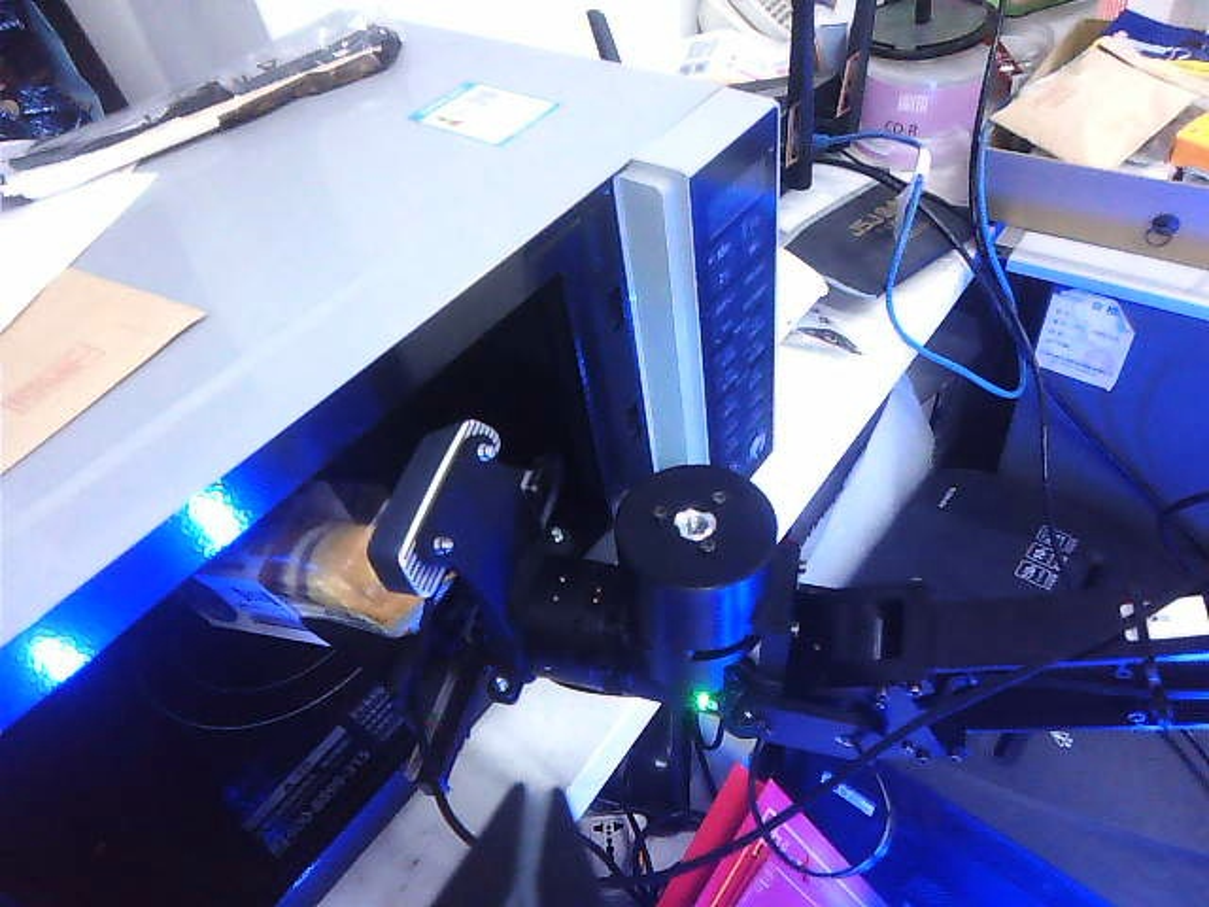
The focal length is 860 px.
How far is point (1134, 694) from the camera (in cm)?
30.7
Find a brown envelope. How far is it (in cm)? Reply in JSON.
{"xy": [89, 329], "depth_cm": 32.8}
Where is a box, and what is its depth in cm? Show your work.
Position in the image: (1039, 193)
Edges: (1090, 240), (1108, 171)
Apparent size = √((1108 − 1090)² + (240 − 171)²) = 71 px
Actual size ≈ 5.7 cm
Depth = focal length × actual size ÷ apparent size = 860 × 5.7 ÷ 71 = 69.0 cm
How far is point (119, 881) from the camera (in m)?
0.40
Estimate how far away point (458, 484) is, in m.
0.33
